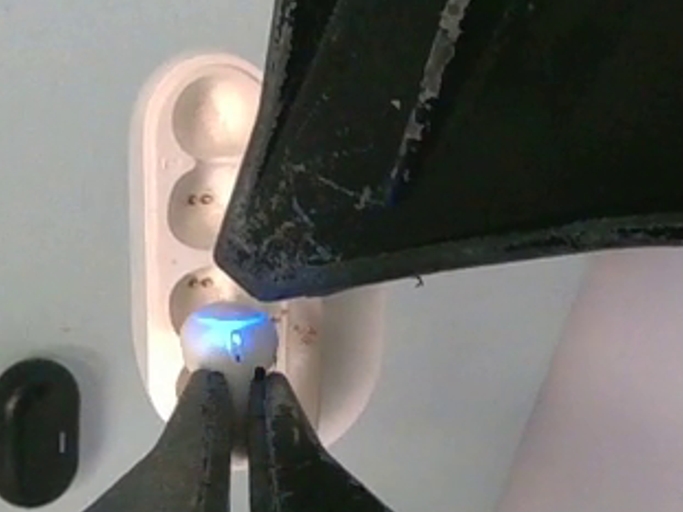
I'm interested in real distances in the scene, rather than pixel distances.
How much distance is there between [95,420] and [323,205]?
0.322m

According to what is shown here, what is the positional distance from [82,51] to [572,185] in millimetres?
301

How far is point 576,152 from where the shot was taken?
0.109 m

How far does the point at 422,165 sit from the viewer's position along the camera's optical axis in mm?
122

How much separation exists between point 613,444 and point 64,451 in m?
0.364

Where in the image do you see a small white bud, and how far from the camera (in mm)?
[227, 335], 145 mm

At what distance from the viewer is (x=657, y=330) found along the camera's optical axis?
0.606 meters

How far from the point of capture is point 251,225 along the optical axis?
0.466 feet

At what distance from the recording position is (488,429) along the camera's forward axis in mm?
625

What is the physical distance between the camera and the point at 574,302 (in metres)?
0.645

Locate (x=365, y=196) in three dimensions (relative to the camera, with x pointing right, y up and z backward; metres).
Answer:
(0.003, 0.008, -0.129)

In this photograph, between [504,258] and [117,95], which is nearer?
[504,258]

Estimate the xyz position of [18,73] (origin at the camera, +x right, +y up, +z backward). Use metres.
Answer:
(-0.125, 0.071, -0.357)

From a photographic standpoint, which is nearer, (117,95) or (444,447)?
(117,95)

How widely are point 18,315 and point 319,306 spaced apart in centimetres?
26.7

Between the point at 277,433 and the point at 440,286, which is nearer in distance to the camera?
the point at 277,433

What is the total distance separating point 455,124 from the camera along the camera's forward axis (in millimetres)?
118

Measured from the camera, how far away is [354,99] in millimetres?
125
